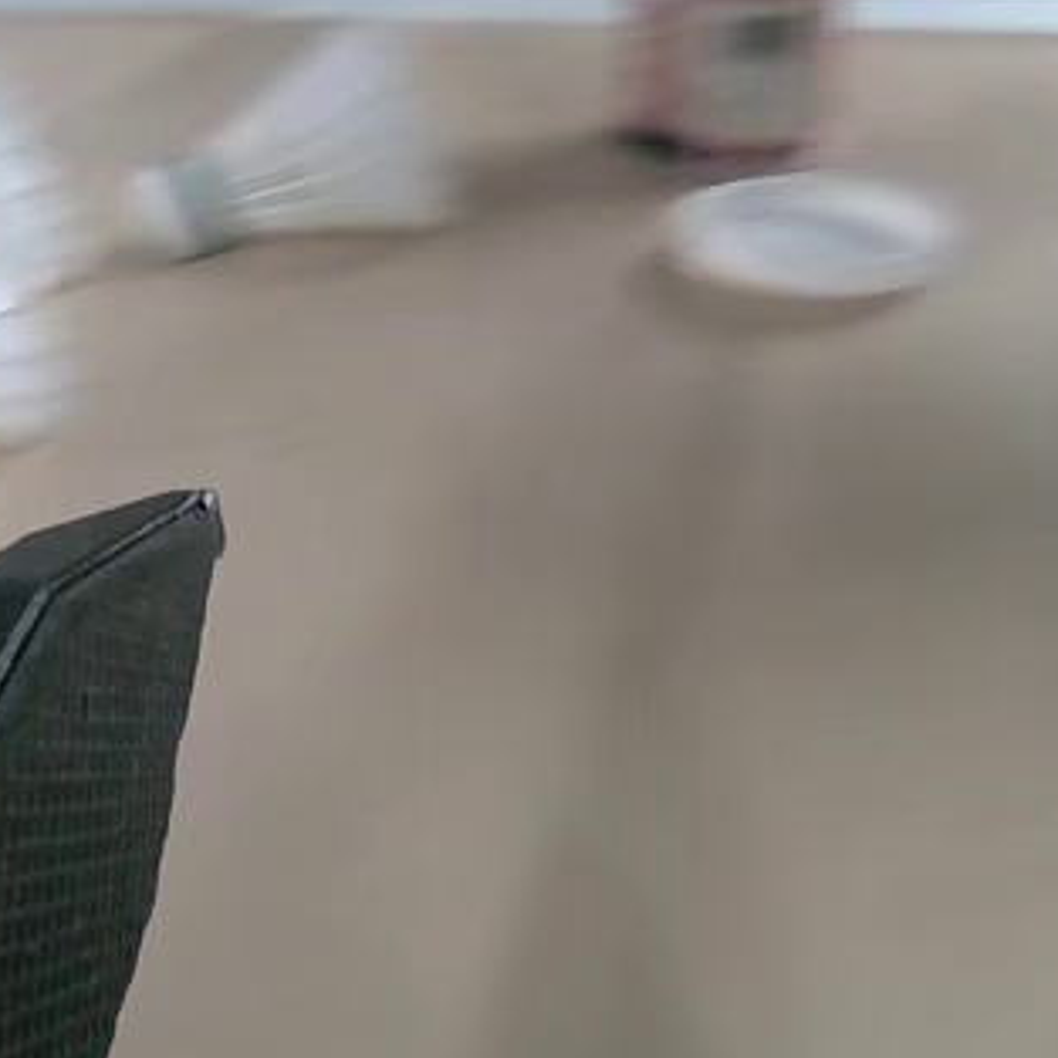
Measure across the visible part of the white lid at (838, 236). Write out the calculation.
Physical size ≈ 8.2 cm
Edges: (667, 236), (954, 236)
Size in pixels = 954 − 667 = 287 px
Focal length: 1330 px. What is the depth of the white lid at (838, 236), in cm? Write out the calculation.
Distance = focal length × physical size / size in pixels = 1330 × 8.2 / 287 = 38.0 cm
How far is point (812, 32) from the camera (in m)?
0.428
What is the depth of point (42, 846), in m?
0.069
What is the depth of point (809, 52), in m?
0.431
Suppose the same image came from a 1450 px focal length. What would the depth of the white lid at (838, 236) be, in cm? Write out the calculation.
Distance = focal length × physical size / size in pixels = 1450 × 8.2 / 287 = 41.4 cm
